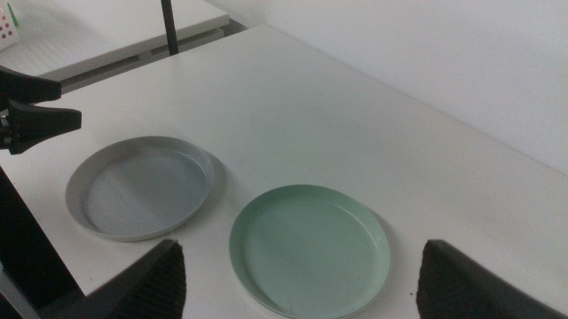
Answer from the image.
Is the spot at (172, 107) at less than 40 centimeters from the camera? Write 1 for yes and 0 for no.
0
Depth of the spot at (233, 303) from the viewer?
By my estimate, the spot at (233, 303) is 41.5 centimeters from the camera.
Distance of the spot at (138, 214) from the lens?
In camera coordinates, the spot at (138, 214) has a depth of 50.1 centimeters.
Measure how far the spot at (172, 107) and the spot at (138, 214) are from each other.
Between the spot at (172, 107) and the spot at (138, 214), the distance is 23.5 centimeters.
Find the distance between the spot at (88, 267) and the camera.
The camera's distance to the spot at (88, 267) comes out to 44.4 centimeters.
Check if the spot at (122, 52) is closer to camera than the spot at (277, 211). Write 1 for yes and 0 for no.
0
